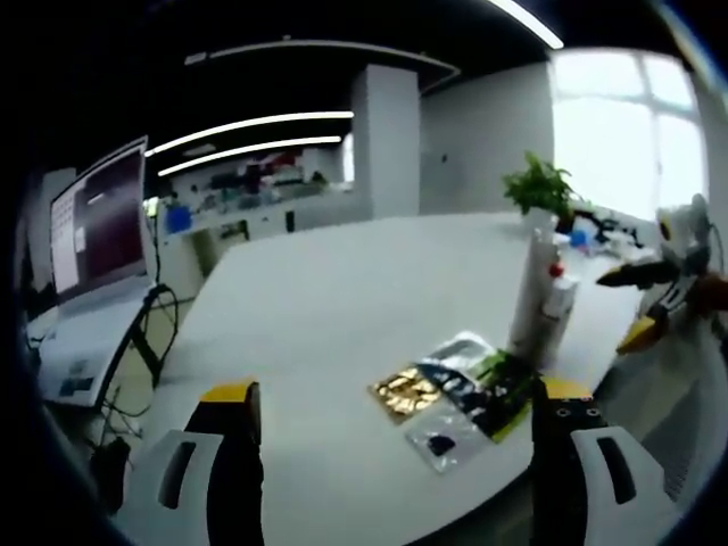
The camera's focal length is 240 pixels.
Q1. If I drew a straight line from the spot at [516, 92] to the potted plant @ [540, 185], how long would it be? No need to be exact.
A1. ~1992 mm.

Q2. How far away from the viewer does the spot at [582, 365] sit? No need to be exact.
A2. ~251 mm.

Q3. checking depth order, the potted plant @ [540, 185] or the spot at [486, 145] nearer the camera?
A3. The potted plant @ [540, 185].

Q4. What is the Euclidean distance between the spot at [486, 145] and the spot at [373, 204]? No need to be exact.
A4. ~1562 mm.

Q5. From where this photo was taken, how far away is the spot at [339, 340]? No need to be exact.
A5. ~353 mm.

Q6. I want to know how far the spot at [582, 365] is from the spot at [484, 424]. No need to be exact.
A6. ~192 mm.

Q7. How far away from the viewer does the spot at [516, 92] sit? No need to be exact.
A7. ~1756 mm.

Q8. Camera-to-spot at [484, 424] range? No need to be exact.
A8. ~206 mm.

